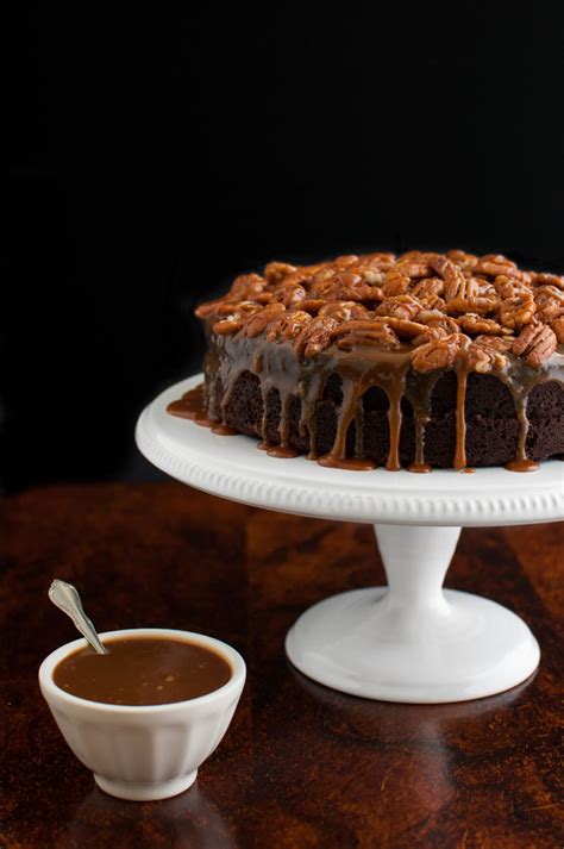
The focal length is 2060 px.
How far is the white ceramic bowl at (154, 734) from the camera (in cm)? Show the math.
Edges: (39, 686), (244, 686)
Real size ≈ 10.1 cm
Size in pixels = 244 - 39 = 205 px
Depth = focal length × real size / size in pixels = 2060 × 10.1 / 205 = 101.5 cm
